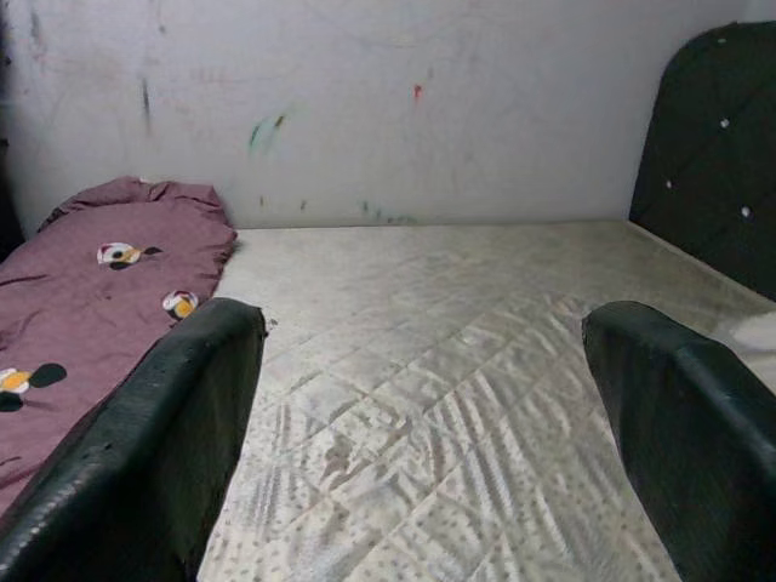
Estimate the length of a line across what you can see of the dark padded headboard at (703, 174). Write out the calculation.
True size ≈ 60.3 cm
Edges: (703, 34), (703, 261)
Size in the image = 261 − 34 = 227 px
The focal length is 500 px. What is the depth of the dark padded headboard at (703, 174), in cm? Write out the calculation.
Depth = focal length × true size / size in the image = 500 × 60.3 / 227 = 132.8 cm
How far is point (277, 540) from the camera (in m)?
0.56
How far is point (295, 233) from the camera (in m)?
1.41
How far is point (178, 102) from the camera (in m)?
1.30
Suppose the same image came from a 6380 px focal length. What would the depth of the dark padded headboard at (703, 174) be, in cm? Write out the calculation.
Depth = focal length × true size / size in the image = 6380 × 60.3 / 227 = 1694.8 cm
